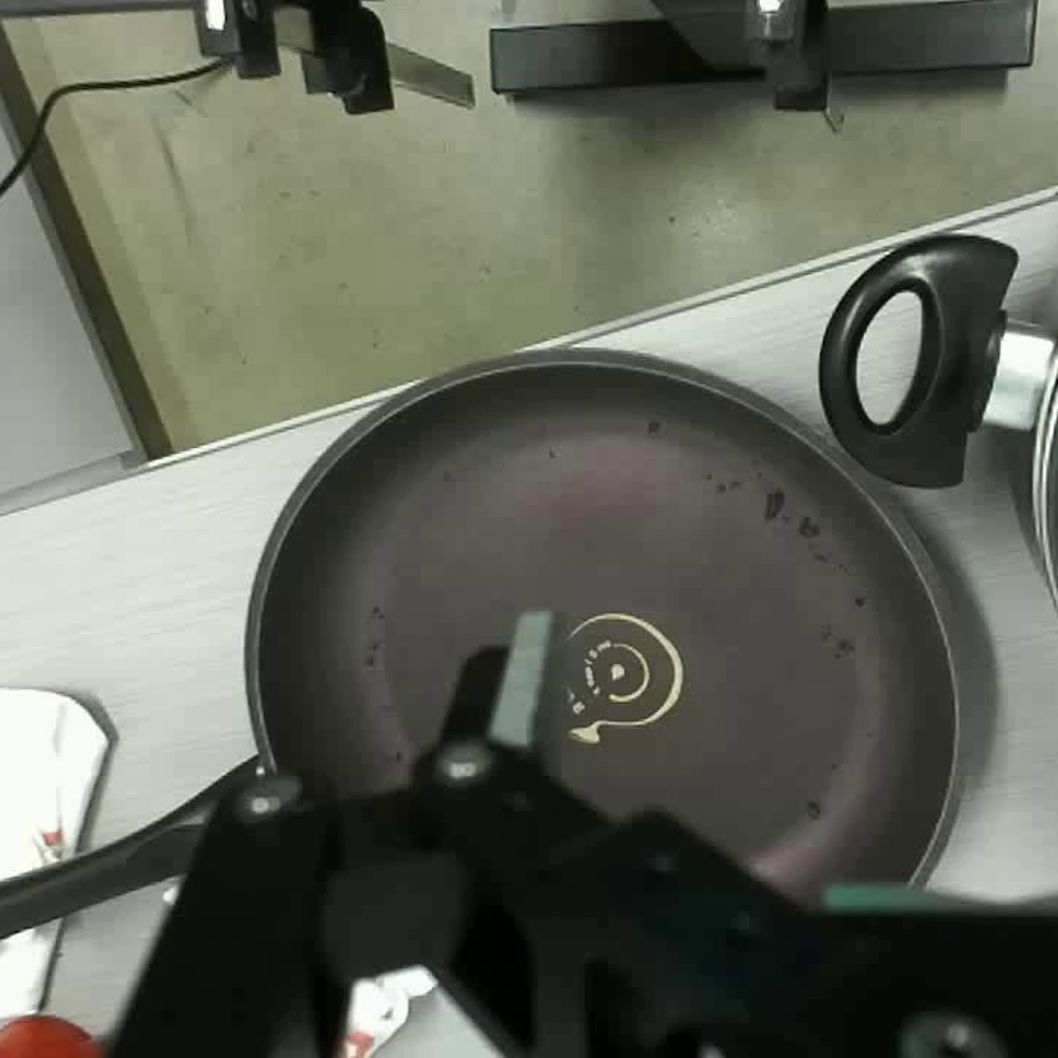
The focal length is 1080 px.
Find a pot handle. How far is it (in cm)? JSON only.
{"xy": [952, 269], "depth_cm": 33.6}
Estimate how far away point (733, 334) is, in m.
0.462
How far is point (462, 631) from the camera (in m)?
0.526
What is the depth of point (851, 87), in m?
1.286
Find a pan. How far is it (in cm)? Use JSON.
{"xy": [579, 482], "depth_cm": 49.2}
